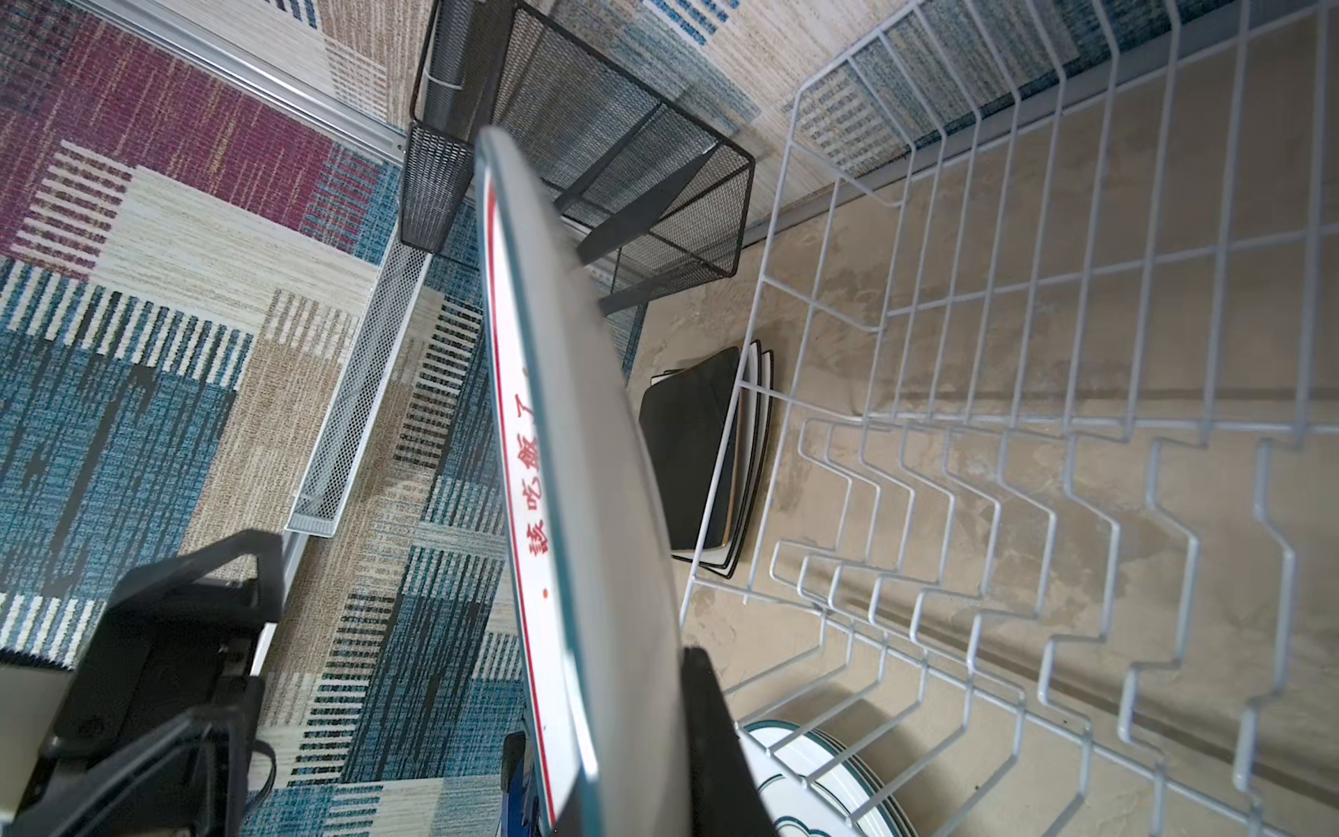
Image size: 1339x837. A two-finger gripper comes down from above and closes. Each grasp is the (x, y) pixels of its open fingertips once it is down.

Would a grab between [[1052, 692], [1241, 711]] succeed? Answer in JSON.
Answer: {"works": false, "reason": "blocked"}

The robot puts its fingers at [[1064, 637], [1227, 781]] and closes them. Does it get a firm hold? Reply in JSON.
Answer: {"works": false, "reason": "blocked"}

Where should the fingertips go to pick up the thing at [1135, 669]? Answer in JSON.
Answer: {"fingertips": [[1107, 663], [1195, 709]]}

